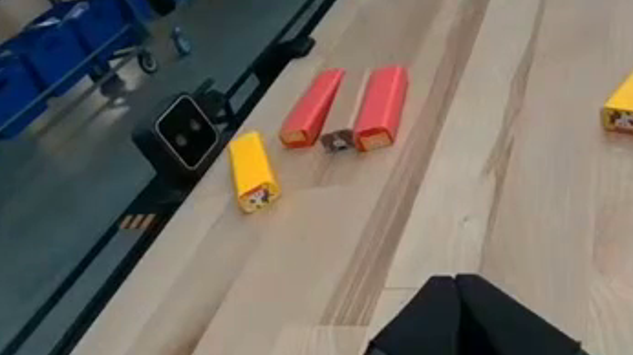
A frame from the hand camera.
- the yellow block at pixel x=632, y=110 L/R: Right.
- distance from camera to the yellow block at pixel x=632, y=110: 0.281 m.
